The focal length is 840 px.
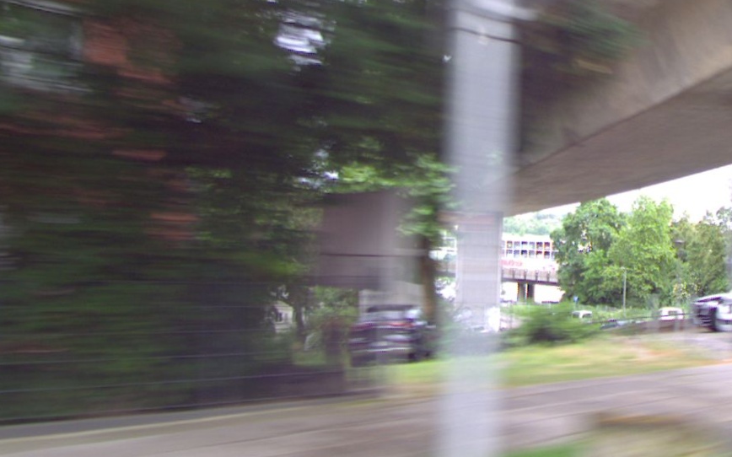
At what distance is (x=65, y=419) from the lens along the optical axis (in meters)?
7.24

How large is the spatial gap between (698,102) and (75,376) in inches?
852

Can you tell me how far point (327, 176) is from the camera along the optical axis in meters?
7.72

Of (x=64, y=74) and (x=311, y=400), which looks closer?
(x=64, y=74)

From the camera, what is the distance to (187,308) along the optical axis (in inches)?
309

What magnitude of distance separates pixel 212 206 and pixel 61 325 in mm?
1489

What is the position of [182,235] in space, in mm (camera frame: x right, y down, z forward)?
(-1519, 69, 7493)

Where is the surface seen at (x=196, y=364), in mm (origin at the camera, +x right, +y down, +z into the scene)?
(-1441, 1149, 7606)

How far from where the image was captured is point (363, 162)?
8427 millimetres

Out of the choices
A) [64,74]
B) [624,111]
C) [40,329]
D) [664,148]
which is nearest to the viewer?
[64,74]

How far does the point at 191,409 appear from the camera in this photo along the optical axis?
24.8 ft

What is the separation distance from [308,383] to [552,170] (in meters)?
36.8

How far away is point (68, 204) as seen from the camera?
6930mm

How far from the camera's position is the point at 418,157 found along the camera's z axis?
10.9m

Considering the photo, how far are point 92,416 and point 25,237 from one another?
1.48 meters

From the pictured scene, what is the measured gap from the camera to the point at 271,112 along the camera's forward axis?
7.11m

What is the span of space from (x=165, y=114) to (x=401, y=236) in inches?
780

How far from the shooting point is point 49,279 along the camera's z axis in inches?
269

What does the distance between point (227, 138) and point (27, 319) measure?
2122mm

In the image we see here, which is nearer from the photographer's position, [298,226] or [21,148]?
[21,148]

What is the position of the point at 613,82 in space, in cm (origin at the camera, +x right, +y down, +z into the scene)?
(216, -124, 711)

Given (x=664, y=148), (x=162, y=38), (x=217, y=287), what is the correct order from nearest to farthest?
(x=162, y=38) → (x=217, y=287) → (x=664, y=148)

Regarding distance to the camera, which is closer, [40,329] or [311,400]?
[40,329]
